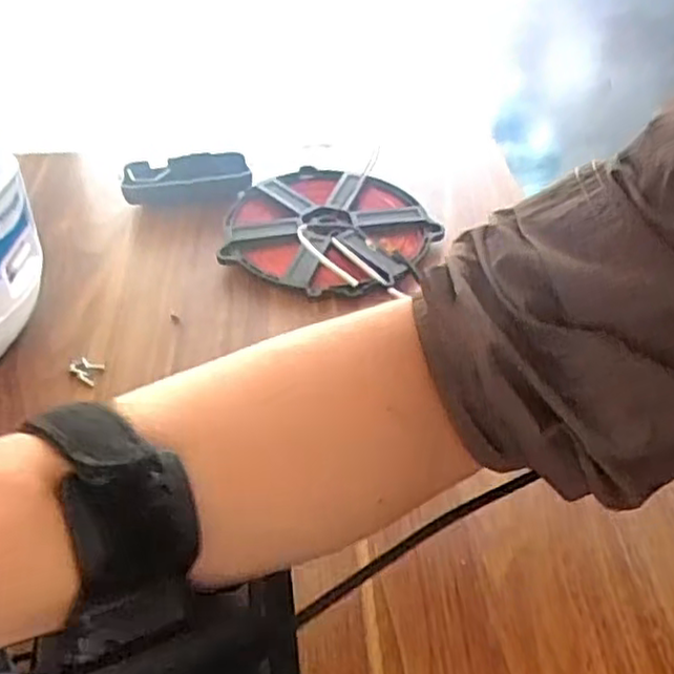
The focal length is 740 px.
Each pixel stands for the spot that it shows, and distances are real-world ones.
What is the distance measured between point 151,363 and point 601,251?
13.32 inches

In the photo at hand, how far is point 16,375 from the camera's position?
472 millimetres

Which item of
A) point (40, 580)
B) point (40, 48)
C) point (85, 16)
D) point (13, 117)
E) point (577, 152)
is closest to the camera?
point (40, 580)

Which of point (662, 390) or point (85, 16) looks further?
point (85, 16)

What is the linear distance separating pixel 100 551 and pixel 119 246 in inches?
17.54

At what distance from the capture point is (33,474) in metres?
0.200

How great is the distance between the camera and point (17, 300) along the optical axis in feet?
1.515

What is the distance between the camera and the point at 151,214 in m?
0.642

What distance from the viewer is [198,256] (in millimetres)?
593

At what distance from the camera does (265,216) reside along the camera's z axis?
597mm

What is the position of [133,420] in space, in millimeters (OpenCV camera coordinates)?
(-62, 26, 227)

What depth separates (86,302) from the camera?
1.779 feet

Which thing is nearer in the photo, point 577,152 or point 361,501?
point 361,501

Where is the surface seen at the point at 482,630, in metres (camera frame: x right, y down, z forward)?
(0.066, 0.133, 0.335)

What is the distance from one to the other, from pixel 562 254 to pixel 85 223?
485 millimetres

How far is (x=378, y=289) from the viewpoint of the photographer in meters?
0.535

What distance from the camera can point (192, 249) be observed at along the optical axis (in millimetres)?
604

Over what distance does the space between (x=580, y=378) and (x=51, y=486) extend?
168 millimetres

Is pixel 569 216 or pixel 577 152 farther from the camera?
pixel 577 152

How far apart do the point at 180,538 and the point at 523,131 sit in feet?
4.660

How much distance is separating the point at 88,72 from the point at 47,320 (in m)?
0.227

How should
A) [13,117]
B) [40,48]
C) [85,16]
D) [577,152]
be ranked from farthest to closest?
[577,152]
[13,117]
[40,48]
[85,16]

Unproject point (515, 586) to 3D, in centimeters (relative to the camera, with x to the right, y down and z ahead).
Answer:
(8.5, 11.9, 35.1)
